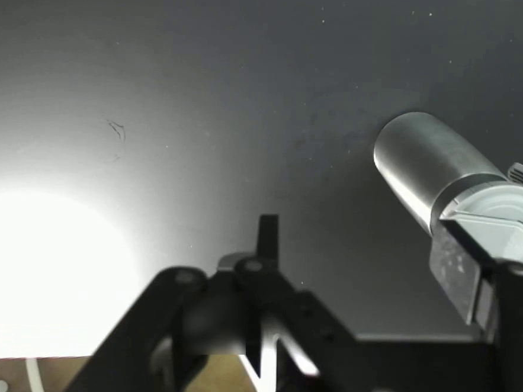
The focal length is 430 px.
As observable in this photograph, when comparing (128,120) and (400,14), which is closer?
(400,14)

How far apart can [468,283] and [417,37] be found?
1.432ft

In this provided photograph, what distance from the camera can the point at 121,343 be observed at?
92 millimetres

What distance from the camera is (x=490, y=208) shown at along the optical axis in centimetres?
32.2

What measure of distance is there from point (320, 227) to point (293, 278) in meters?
0.092

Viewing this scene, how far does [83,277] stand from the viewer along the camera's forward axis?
64.8 cm

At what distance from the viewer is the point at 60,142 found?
1.853 feet

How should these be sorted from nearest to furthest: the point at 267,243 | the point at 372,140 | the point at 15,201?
1. the point at 267,243
2. the point at 372,140
3. the point at 15,201

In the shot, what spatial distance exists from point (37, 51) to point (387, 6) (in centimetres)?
40.9

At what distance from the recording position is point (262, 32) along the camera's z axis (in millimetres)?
501

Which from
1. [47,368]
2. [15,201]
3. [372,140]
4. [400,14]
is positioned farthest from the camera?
[47,368]

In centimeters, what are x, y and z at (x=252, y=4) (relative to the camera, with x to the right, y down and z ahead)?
(-0.9, -21.6, 48.9)

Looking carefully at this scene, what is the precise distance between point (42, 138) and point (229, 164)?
0.238 meters

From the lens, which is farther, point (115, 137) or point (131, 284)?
point (131, 284)

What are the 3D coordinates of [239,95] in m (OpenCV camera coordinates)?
(-0.026, -0.124, 0.532)

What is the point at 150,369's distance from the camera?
8.5 centimetres

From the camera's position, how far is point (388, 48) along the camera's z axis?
1.653ft

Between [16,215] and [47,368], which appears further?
[47,368]

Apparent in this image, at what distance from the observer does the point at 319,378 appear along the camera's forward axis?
3.06 inches

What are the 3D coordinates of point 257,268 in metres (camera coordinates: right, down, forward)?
(-0.001, 0.020, 0.122)

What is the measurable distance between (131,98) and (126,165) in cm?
8.9

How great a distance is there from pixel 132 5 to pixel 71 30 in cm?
7.8

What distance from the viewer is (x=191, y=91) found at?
1.745 ft
